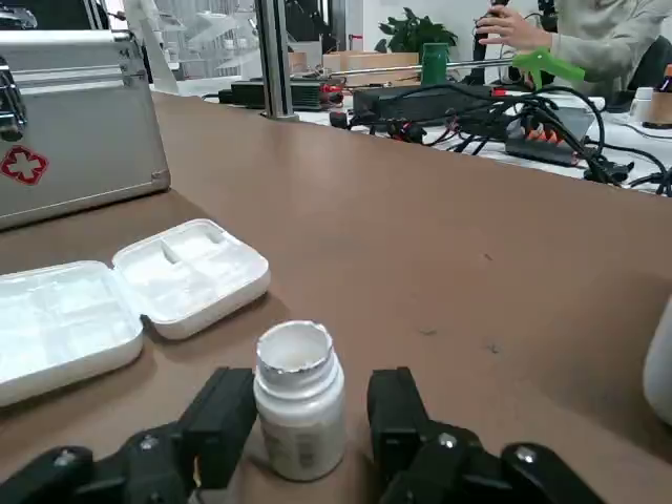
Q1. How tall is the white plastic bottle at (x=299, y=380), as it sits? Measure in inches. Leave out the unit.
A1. 2

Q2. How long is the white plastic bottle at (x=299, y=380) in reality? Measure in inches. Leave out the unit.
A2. 2

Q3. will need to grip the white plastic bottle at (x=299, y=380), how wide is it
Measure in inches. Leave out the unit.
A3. 1

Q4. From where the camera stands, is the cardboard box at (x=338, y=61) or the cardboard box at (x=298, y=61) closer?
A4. cardboard box at (x=338, y=61)

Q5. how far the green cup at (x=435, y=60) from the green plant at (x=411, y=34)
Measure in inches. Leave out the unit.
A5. 121

